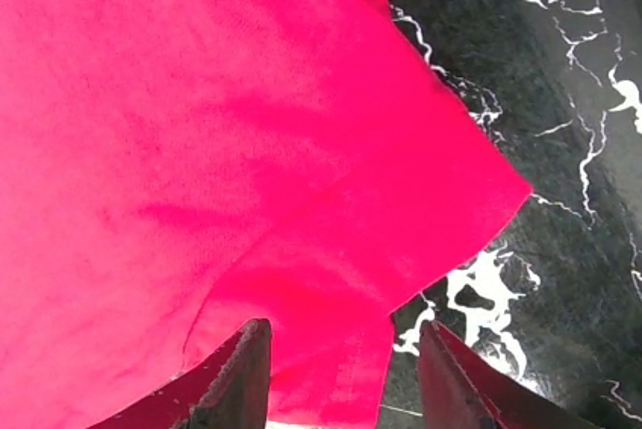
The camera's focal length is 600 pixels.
Question for the scene: gripper goes 60 millimeters ahead in its facing direction — is the red cloth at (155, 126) still beyond it? Return JSON. -> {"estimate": true}
Tell me if the tool tip is pointed at the red cloth with no more than 40 millimeters of miss. Return JSON. -> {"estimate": false}
